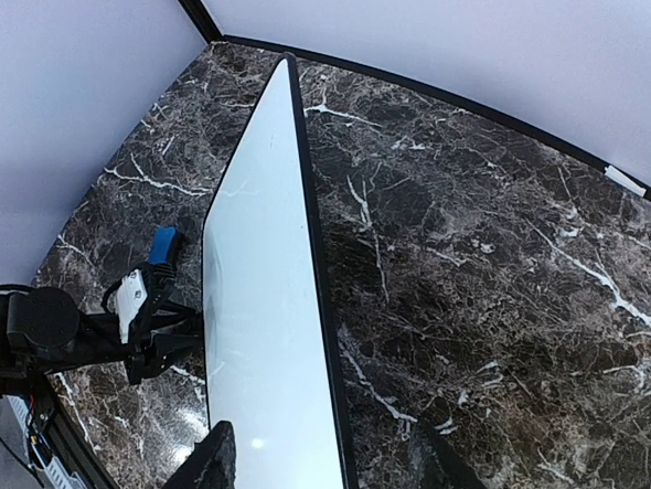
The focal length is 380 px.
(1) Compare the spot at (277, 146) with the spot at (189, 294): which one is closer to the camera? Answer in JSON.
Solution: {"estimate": "spot at (277, 146)"}
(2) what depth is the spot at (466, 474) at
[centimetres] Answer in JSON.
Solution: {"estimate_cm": 6.5}
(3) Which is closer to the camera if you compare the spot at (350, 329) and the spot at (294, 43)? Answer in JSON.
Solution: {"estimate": "spot at (350, 329)"}
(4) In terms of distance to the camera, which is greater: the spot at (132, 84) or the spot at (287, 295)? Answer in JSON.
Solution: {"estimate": "spot at (132, 84)"}
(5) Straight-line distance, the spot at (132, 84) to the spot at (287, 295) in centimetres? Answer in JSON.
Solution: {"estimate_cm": 67.8}
